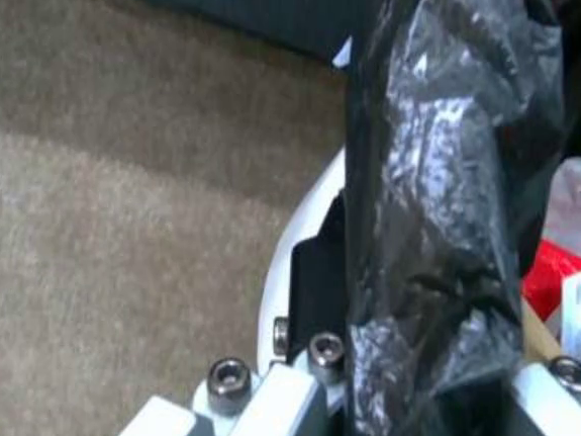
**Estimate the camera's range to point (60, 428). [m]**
roughly 0.376 m

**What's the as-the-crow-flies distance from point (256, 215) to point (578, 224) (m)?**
roughly 0.315 m

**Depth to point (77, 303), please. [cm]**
roughly 40.7 cm

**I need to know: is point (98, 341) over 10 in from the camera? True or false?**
true

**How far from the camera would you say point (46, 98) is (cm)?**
roughly 45.4 cm

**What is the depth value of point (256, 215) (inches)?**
roughly 18.6 in

